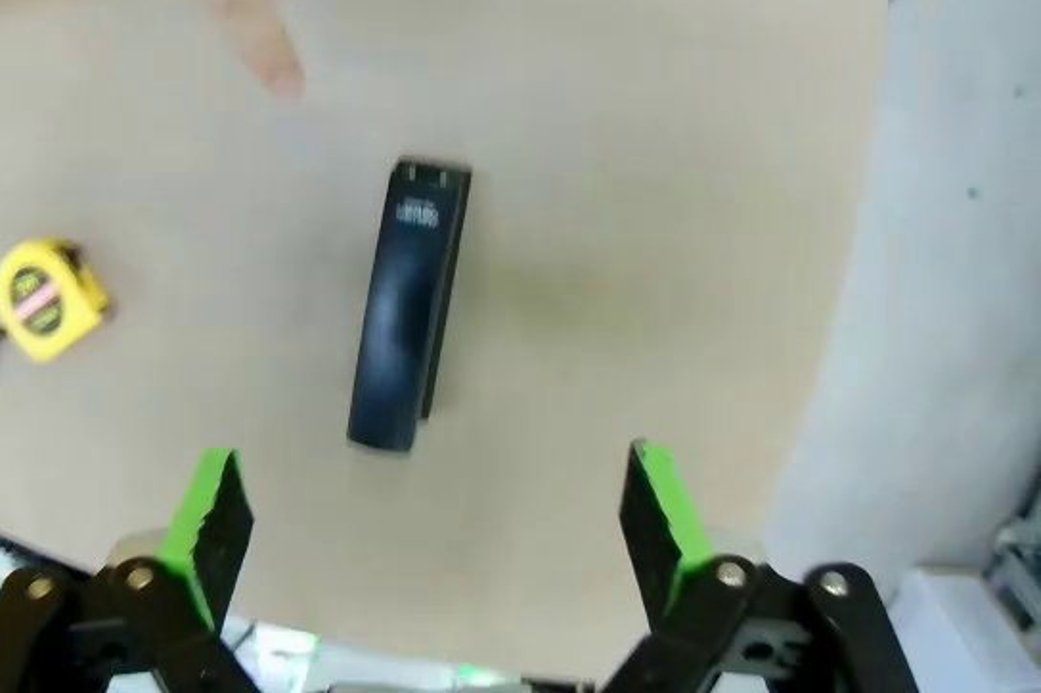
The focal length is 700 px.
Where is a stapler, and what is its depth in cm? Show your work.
Pixel: (406, 307)
Opposite edges: (382, 450), (433, 161)
Size in pixels = sqrt((433 - 382)^2 + (450 - 161)^2) = 293 px
True size: about 11.8 cm
Distance from the camera = focal length * true size / size in pixels = 700 * 11.8 / 293 = 28.2 cm
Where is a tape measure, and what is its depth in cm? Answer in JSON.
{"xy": [50, 299], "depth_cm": 31.9}
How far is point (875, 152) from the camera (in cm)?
111.7
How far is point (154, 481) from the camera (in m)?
0.36
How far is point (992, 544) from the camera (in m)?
1.27
